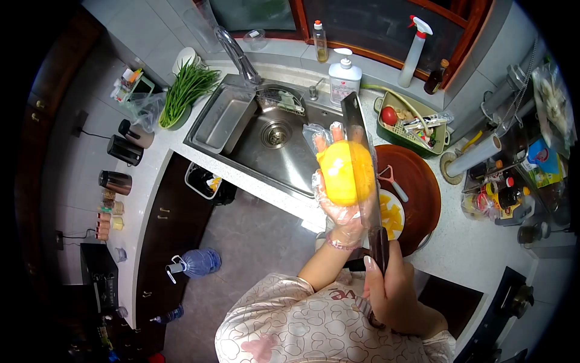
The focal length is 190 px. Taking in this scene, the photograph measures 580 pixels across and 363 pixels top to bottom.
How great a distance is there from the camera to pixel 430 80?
1.574 ft

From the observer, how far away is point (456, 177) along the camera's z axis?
570mm

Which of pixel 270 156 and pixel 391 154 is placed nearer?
pixel 391 154

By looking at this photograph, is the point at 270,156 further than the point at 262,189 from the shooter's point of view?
Yes

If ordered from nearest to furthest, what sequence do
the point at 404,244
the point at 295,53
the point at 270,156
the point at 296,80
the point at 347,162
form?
1. the point at 347,162
2. the point at 404,244
3. the point at 295,53
4. the point at 296,80
5. the point at 270,156

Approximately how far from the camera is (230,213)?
154.0 centimetres

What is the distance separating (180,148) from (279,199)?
62.2 centimetres

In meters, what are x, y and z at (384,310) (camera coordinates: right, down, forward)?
(0.102, 0.148, 0.168)

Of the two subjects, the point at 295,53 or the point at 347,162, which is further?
the point at 295,53

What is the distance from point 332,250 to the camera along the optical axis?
33.5cm

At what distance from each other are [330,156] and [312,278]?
10.16 inches

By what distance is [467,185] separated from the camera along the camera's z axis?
544 mm

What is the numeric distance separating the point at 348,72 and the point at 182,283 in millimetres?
1930

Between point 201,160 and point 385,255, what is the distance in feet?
2.723

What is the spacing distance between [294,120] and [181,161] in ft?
2.423

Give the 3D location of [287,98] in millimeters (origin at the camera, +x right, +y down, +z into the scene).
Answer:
(-57, -427, 826)

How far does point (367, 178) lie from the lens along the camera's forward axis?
0.808 feet

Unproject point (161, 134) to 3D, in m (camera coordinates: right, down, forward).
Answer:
(-0.836, -0.318, 0.864)

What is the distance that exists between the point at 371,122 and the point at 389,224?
0.413 meters

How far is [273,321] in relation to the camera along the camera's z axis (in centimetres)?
20.1

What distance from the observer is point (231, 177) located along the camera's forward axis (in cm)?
73.3

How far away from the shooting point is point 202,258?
49.61 inches

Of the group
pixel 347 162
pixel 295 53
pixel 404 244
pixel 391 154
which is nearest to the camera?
pixel 347 162
